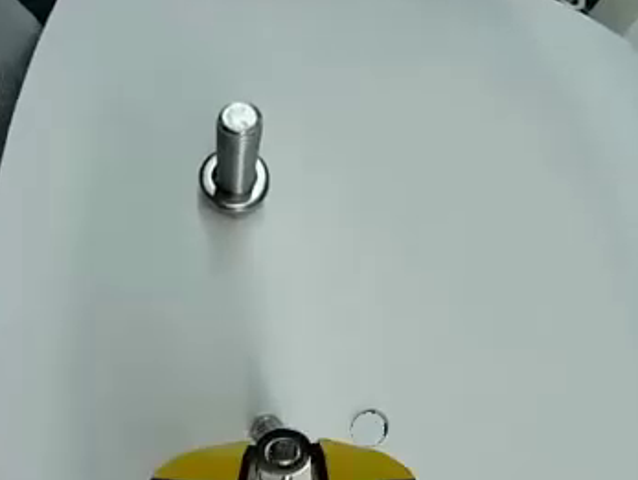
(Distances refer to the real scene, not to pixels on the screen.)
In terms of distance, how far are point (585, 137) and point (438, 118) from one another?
210 millimetres

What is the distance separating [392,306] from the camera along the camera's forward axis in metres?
0.210

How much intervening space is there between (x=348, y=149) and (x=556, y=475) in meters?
0.265

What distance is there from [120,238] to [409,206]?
0.170 metres

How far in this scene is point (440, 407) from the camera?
0.195m

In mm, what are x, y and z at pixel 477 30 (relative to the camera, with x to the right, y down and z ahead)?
(179, -231, 358)

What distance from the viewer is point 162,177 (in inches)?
8.17

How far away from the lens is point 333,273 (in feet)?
0.687

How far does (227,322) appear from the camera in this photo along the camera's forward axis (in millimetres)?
186

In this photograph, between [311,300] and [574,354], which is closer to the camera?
[311,300]

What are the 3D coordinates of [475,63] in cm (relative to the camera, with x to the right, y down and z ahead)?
(15.4, -17.0, 32.6)

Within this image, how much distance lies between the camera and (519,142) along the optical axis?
29.5 cm

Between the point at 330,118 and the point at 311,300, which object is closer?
the point at 311,300

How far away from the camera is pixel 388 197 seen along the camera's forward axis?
0.237 meters

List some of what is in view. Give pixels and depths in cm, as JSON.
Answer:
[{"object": "steel threaded stud", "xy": [236, 171], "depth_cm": 17.8}, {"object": "white table", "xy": [482, 203], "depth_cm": 25.6}, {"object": "loose washer", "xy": [368, 427], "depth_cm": 18.2}, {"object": "small washer", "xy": [282, 453], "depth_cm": 10.9}]

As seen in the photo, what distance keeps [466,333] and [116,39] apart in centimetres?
32.4

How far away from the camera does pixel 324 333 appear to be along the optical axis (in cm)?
19.6
